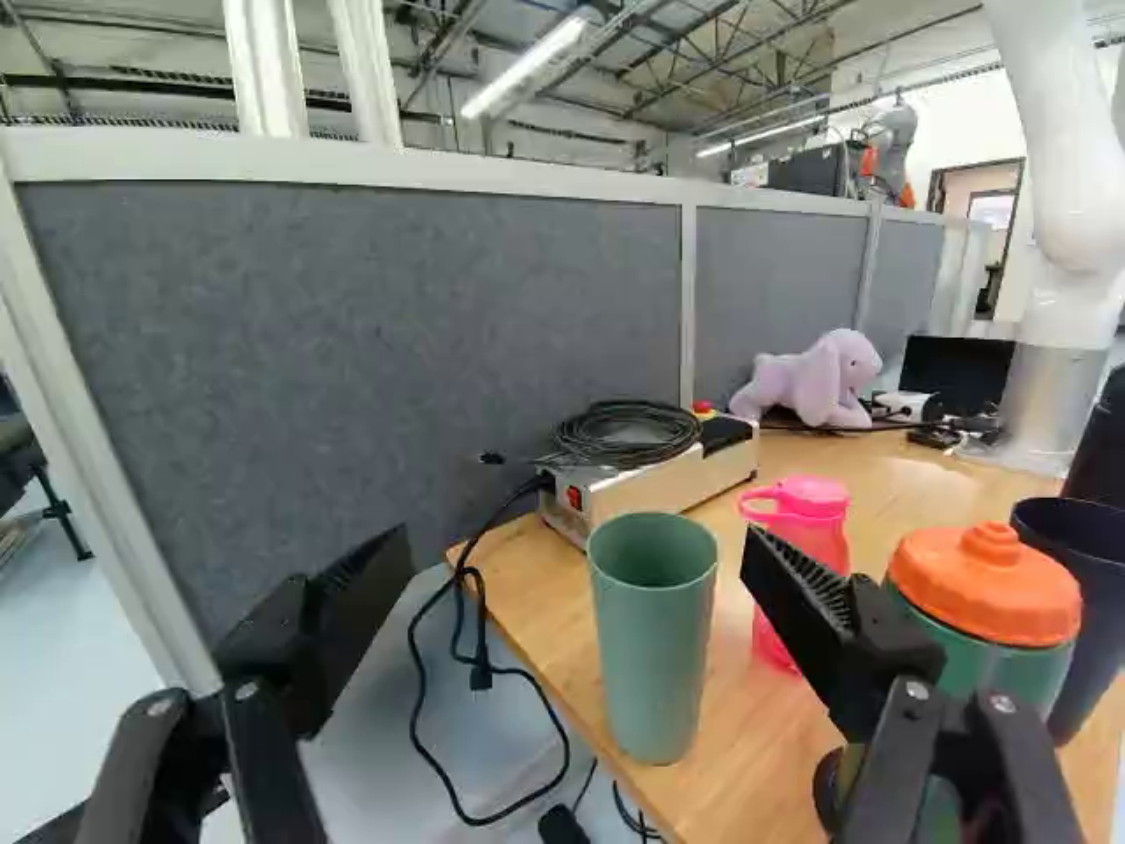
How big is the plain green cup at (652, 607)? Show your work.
True size ≈ 17.4 cm
Edges: (652, 514), (652, 762)
Size in the image = 762 − 514 = 248 px
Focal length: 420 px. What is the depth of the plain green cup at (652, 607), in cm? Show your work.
Depth = focal length × true size / size in the image = 420 × 17.4 / 248 = 29.5 cm
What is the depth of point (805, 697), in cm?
34.2
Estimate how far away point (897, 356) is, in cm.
159.0
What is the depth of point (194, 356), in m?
0.395
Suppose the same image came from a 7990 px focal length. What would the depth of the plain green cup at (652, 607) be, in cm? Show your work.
Depth = focal length × true size / size in the image = 7990 × 17.4 / 248 = 560.6 cm
